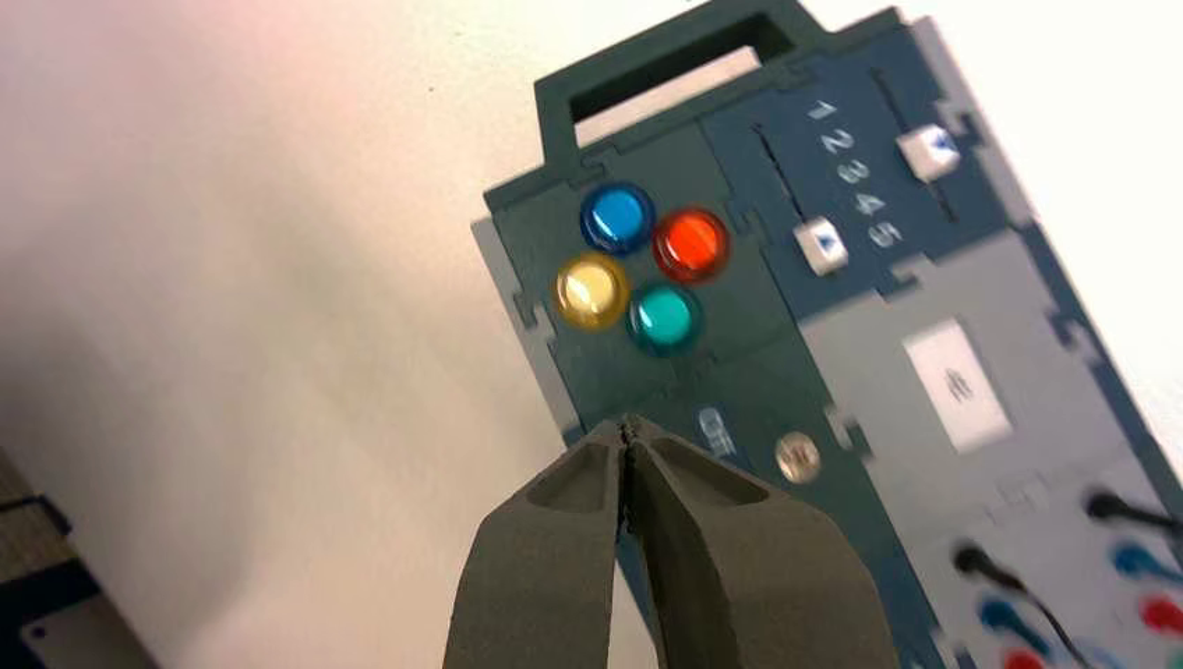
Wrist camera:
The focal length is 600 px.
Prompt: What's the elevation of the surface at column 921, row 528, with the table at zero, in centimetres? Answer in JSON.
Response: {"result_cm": 8.8}

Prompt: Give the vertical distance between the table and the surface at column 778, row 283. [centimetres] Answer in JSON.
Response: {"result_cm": 8.8}

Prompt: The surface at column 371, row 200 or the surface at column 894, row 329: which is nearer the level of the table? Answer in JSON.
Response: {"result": "surface at column 371, row 200"}

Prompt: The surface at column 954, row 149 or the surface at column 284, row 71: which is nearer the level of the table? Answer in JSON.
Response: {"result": "surface at column 284, row 71"}

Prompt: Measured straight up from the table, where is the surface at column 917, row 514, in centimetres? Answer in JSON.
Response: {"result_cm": 8.8}

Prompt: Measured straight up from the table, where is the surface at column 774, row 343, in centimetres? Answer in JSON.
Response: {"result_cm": 8.8}

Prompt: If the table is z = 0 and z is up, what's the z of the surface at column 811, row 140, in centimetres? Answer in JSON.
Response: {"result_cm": 8.9}

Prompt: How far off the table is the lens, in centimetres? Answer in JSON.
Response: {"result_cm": 34.0}

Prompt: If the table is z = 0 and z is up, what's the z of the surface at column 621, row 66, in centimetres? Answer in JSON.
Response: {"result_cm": 8.8}

